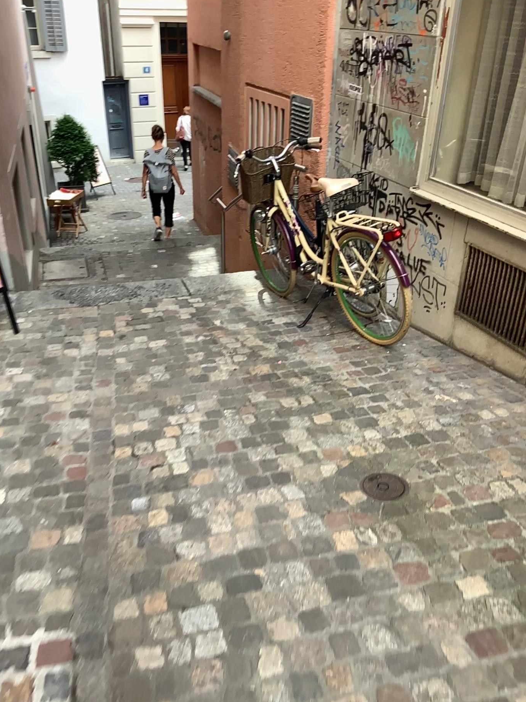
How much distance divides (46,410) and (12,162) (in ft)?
7.73

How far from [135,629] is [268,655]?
0.40 m

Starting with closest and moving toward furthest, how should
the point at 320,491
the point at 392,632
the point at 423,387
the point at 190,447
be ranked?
the point at 392,632, the point at 320,491, the point at 190,447, the point at 423,387

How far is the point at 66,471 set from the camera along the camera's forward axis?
2526 mm

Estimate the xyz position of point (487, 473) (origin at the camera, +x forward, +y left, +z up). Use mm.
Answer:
(2425, -885, -483)

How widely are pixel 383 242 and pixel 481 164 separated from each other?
745 mm

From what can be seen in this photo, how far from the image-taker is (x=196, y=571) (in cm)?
200

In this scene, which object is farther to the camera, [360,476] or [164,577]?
[360,476]

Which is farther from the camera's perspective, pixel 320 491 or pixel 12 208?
pixel 12 208

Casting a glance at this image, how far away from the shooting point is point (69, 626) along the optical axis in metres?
1.81

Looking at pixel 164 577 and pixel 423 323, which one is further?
pixel 423 323

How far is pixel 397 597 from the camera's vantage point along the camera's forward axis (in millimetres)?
1866

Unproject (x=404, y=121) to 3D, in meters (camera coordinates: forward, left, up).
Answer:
(3.61, -0.83, 1.35)

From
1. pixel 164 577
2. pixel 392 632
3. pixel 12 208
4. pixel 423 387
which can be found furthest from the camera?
pixel 12 208

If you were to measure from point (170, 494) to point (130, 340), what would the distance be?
1620 mm

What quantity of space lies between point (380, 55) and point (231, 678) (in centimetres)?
346

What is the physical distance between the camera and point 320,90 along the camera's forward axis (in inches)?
170

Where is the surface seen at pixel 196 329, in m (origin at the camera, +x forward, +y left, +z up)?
(3.97, 0.43, 0.14)

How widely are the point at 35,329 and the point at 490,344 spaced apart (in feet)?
9.18

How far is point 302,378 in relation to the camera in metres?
3.28

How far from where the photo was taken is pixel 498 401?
2.96 meters

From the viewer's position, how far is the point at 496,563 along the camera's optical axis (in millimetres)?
1979

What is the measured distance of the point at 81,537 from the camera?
2161mm
